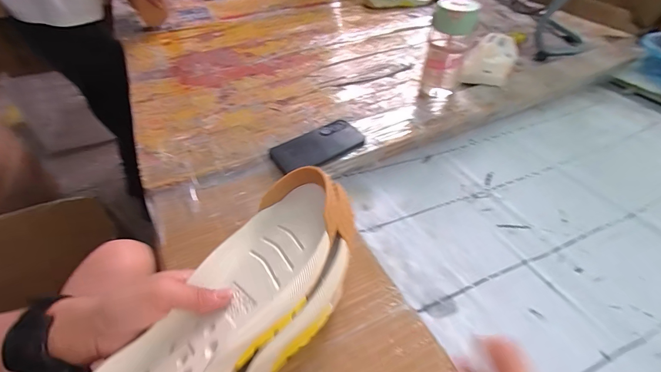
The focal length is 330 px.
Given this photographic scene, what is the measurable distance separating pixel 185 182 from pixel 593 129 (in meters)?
0.867

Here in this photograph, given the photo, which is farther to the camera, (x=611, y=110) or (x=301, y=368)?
(x=611, y=110)

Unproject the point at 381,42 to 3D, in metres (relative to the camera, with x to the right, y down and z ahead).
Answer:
(0.150, -0.423, 0.959)

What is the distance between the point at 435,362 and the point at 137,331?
0.947ft

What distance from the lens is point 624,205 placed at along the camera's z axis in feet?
1.922

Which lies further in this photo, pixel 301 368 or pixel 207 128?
pixel 207 128

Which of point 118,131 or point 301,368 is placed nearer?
point 301,368

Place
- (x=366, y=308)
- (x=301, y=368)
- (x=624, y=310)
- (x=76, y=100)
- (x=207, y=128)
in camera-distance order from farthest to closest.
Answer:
(x=76, y=100) > (x=207, y=128) > (x=624, y=310) > (x=366, y=308) > (x=301, y=368)

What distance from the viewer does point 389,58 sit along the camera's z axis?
34.60 inches

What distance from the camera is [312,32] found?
1007mm

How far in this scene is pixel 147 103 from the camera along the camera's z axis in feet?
2.300

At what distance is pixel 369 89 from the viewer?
0.764 meters

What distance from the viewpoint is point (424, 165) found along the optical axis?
657 millimetres

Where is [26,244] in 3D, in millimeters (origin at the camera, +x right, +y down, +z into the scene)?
(-732, 140, 782)

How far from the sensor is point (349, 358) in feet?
1.206

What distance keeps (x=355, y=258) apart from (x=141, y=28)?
1.031 m

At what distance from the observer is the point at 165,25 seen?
979 millimetres

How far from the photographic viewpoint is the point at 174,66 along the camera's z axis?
2.716 feet

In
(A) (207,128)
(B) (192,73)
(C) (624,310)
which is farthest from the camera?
(B) (192,73)

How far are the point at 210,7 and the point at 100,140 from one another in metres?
1.077

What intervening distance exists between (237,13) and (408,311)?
108.9 cm

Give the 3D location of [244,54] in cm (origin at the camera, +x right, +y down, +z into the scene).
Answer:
(-23.3, -35.3, 87.4)

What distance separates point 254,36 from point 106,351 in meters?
0.926
